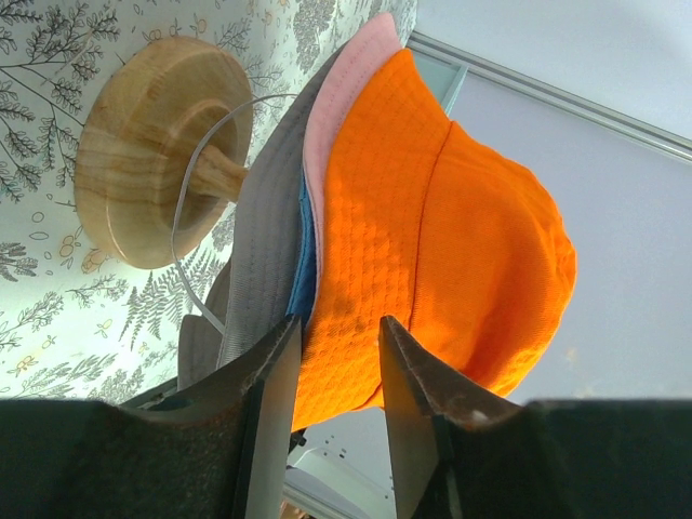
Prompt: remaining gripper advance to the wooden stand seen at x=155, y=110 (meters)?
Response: around 0.125 meters

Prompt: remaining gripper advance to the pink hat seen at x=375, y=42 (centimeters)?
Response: around 11.5 centimeters

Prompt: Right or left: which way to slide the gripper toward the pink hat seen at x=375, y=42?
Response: right

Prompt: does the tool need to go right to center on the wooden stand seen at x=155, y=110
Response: no

